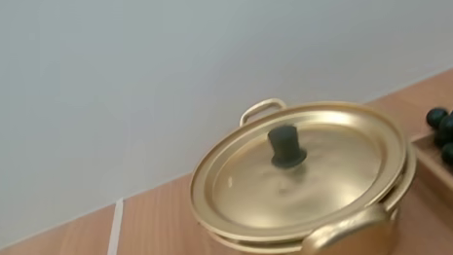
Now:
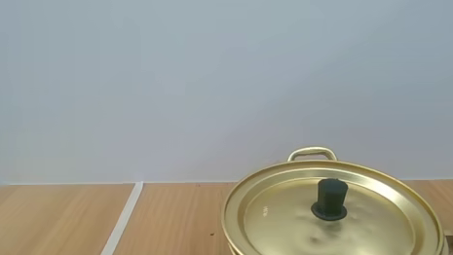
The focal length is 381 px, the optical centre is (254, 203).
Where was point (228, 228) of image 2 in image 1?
[199, 211]
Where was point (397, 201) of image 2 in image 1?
[353, 123]
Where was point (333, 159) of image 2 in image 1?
[282, 107]
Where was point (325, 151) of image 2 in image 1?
[273, 102]
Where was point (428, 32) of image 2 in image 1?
out of view
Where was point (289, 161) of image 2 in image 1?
[241, 125]
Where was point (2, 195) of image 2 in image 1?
out of view
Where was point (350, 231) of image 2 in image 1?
[315, 169]
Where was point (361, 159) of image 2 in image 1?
[319, 97]
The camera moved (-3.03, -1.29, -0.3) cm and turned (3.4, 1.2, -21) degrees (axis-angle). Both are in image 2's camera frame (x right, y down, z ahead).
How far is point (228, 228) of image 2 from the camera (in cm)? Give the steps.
Match in image 1: (199, 211)
Lens distortion: small
Without the rotation = (199, 211) rotated by (-3.4, -1.2, 21) degrees = (188, 211)
Disparity in x = 188 - 228 = -40 px
Pixels from centre = 188 - 254 = -66 px
Depth = (focal length * move right - pixels from centre * move ahead) / disparity = (381 * (-3.03) - (-66) * (-0.3)) / (-40) = (-1154.43 - 19.8) / (-40) = -1174.23 / (-40) = 29.4 cm
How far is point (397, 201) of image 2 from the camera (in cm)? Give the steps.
Match in image 1: (353, 123)
Lens distortion: small
Without the rotation = (353, 123) rotated by (-3.4, -1.2, 21) degrees = (362, 185)
Disparity in x = 362 - 397 = -35 px
Pixels from centre = 362 - 254 = 108 px
Depth = (focal length * move right - pixels from centre * move ahead) / disparity = (381 * (-3.03) - 108 * (-0.3)) / (-35) = (-1154.43 - (-32.4)) / (-35) = -1122.03 / (-35) = 32.1 cm
